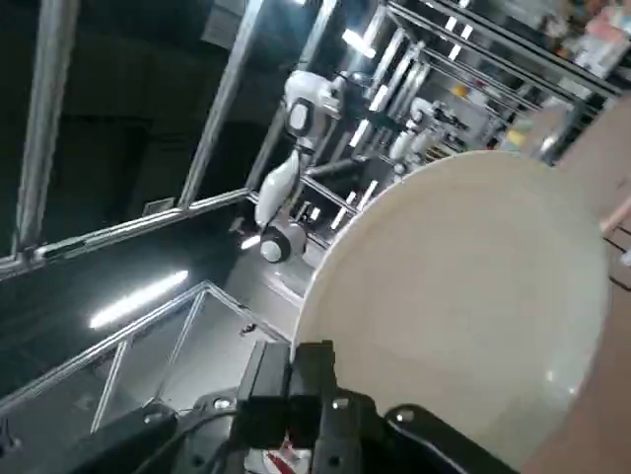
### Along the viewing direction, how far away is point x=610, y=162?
1.01 m

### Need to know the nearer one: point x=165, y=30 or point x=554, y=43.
Point x=165, y=30

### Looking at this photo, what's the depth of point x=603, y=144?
1.14 m

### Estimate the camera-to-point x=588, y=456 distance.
0.50 m

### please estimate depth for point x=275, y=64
4.35 m

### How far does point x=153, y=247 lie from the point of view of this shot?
4.61 m

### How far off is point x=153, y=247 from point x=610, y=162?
4.56 m

